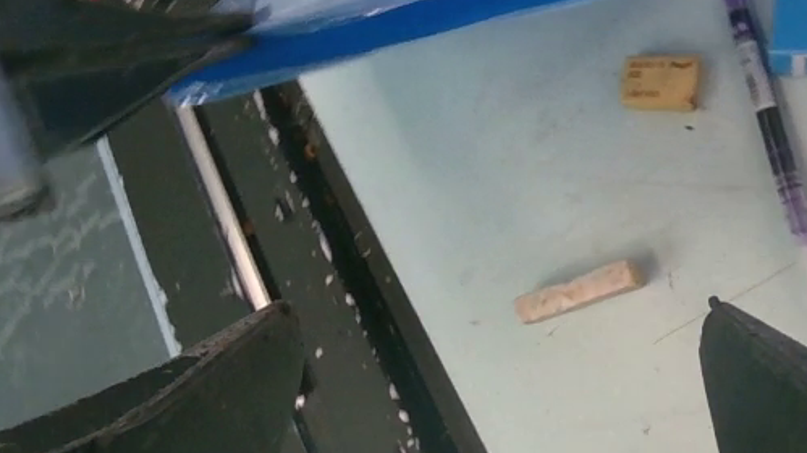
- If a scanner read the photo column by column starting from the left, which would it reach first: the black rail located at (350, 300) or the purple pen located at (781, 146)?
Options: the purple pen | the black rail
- the black rail
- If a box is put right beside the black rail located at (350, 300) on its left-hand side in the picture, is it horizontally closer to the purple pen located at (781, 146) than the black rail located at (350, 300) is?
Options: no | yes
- no
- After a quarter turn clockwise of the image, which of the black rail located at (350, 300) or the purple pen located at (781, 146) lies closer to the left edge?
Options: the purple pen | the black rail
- the black rail
